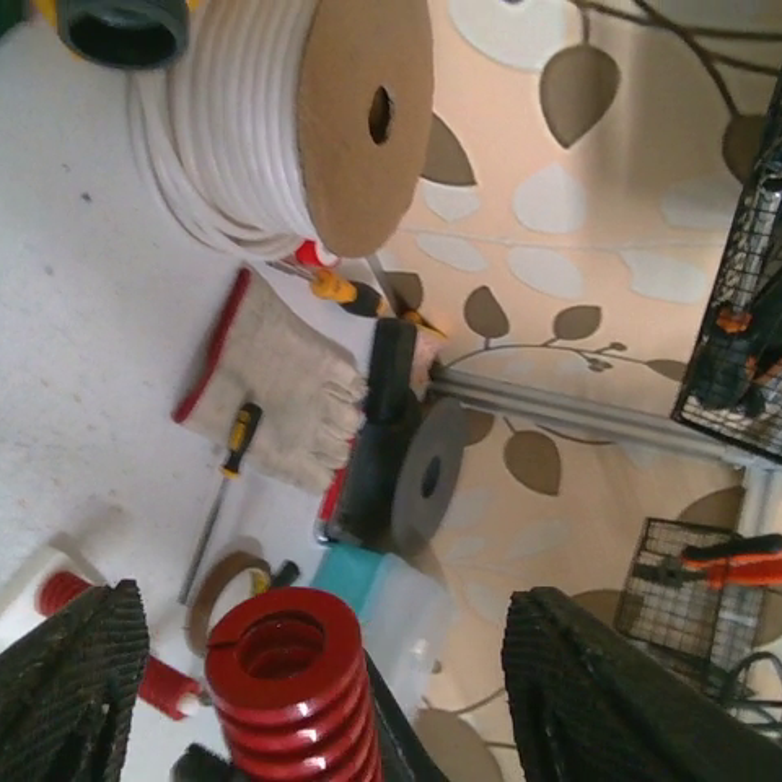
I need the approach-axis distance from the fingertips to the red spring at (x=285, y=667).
1.1 inches
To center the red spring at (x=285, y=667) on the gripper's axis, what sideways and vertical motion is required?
left by 0.4 inches / down by 1.6 inches
